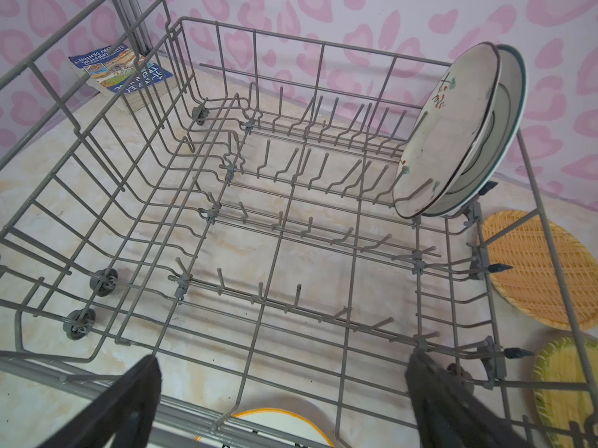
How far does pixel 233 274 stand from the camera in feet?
1.185

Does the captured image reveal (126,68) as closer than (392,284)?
No

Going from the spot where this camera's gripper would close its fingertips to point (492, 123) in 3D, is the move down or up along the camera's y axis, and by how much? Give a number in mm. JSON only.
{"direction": "up", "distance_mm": 149}

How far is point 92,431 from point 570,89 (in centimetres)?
62.7

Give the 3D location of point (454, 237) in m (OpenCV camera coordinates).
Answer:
(0.256, 0.021, 0.435)

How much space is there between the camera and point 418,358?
9.0cm

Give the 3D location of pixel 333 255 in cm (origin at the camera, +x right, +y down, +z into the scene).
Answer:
(5.1, 4.6, 39.2)

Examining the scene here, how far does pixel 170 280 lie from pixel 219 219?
112mm

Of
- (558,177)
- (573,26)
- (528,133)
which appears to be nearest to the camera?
(573,26)

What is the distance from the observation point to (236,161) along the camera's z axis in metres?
0.441

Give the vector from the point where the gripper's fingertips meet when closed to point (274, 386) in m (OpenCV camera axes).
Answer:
(-0.024, 0.135, 0.210)

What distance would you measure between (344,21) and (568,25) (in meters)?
0.307

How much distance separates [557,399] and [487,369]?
135 mm

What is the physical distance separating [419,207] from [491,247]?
0.609ft

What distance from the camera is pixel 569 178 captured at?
50.3cm

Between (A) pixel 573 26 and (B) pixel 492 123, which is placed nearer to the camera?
(B) pixel 492 123

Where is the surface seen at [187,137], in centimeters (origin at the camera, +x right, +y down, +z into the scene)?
(-21.9, -15.7, 47.6)

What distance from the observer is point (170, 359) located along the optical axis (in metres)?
0.304

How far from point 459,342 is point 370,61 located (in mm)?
463

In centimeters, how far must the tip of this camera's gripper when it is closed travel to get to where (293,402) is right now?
25.2

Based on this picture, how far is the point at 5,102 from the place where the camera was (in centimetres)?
45.5

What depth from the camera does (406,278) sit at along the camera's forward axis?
1.274 ft

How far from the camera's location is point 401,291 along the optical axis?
1.242 ft

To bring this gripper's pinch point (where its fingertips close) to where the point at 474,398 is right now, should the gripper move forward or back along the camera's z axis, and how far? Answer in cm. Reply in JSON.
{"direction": "back", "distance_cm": 2.3}

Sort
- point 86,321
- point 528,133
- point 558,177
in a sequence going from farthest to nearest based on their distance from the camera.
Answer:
point 558,177 > point 528,133 > point 86,321

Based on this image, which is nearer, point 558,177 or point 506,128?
point 506,128

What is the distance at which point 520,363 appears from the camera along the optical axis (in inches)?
13.76
